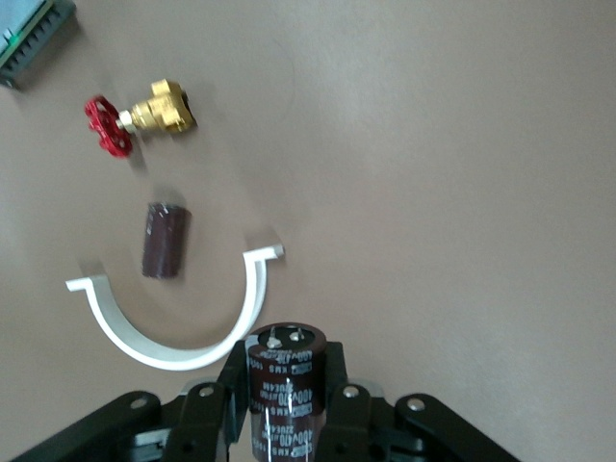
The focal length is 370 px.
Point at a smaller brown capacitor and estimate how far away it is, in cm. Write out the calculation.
Pixel: (163, 241)
Opposite edges: (159, 278), (170, 204)
Apparent size = sqrt((170 - 159)**2 + (278 - 204)**2) = 75 px
Physical size ~ 6.2 cm
Depth = focal length * physical size / apparent size = 370 * 6.2 / 75 = 30.6 cm
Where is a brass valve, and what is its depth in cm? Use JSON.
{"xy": [145, 111], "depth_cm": 29.9}
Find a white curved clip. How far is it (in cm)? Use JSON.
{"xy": [173, 359], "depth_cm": 32.4}
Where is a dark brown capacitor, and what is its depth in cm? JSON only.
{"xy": [286, 385], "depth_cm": 12.8}
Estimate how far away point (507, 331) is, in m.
0.29
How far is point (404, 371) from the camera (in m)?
0.30
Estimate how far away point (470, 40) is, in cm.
27.2
